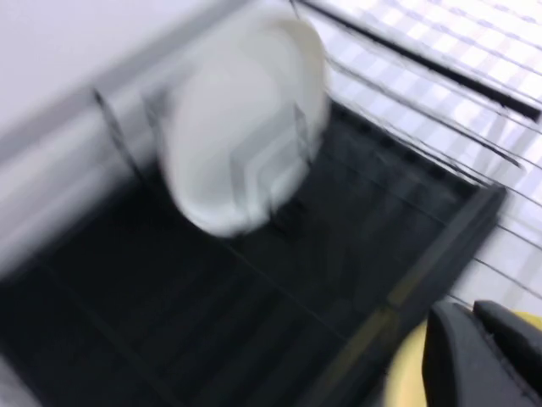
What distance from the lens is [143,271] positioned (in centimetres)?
49.9

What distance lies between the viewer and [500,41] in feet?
2.356

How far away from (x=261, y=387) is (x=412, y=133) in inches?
13.37

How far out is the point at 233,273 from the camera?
1.631ft

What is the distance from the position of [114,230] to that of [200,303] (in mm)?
124

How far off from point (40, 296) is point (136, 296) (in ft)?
0.288

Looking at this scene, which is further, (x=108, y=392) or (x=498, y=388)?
(x=108, y=392)

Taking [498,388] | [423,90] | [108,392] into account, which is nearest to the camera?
[498,388]

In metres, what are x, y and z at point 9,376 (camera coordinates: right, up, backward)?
(-0.230, -0.146, -0.453)

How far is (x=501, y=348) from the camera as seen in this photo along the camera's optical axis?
9.6 centimetres

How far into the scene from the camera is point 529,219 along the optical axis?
0.548m

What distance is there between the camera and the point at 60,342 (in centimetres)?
45.6

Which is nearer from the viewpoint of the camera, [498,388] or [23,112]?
[498,388]

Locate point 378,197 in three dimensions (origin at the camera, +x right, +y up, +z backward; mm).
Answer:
(112, 11, -550)

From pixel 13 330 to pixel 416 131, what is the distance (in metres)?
0.467

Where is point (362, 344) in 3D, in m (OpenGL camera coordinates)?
(0.070, -0.106, -0.402)

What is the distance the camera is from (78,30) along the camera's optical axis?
0.463 m

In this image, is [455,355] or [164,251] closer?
[455,355]

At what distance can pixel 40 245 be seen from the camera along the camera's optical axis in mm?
516

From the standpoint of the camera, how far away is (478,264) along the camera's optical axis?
51.3cm

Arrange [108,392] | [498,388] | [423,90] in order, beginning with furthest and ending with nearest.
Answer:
[423,90] → [108,392] → [498,388]

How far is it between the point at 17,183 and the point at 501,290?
470 mm

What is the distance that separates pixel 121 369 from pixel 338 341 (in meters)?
0.188
